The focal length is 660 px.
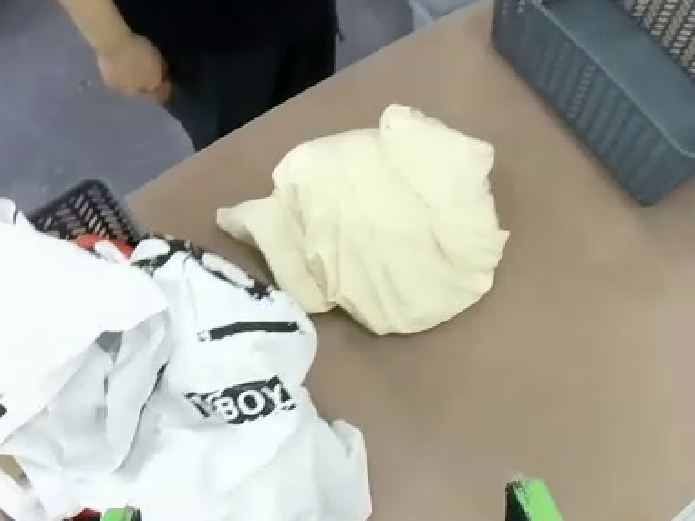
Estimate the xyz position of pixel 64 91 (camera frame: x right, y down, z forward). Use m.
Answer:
(-0.839, -0.521, 1.818)

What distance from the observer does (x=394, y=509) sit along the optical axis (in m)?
0.559

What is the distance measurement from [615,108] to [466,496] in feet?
1.315

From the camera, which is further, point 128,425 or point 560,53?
point 560,53

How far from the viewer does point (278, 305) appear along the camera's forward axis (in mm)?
422

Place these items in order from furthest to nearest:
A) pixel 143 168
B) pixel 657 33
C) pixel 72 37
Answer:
pixel 72 37 > pixel 143 168 > pixel 657 33

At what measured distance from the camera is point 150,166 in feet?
5.594

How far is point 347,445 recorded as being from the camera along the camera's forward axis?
1.790 ft

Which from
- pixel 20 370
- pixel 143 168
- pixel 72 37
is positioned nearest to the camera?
pixel 20 370

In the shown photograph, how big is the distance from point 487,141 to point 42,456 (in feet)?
1.772

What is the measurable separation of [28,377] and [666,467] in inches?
22.22

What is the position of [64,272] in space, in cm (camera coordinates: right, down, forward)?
(-18.7, 0.6, 41.1)

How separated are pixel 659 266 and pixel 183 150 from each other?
4.439 feet

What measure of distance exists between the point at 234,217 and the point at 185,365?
23.7cm

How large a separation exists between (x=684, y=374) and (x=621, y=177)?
21.9 centimetres

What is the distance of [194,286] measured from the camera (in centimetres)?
41.9

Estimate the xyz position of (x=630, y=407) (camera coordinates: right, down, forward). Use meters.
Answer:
(0.278, 0.138, 0.593)

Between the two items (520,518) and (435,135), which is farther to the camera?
(435,135)

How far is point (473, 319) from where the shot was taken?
627 millimetres

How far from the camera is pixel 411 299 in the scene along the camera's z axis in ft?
1.975

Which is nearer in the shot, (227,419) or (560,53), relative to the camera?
(227,419)

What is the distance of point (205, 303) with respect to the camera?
0.413m

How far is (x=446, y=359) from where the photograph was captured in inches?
24.09
